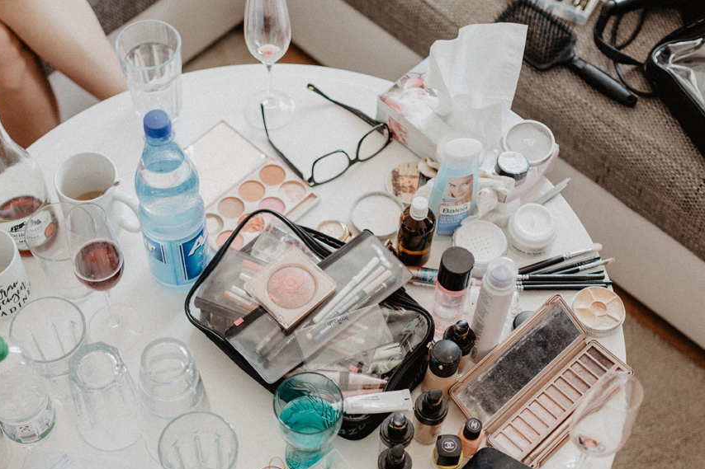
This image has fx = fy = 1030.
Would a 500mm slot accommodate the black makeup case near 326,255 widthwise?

Yes.

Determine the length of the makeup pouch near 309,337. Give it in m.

It's about 0.283m long.

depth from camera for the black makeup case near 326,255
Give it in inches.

Depth: 50.1in.

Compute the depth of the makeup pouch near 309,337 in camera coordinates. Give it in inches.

That's 47.4in.

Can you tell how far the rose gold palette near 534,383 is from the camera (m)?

I'd estimate 1.205m.

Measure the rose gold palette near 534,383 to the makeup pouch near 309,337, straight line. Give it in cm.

Just about 26.7cm.

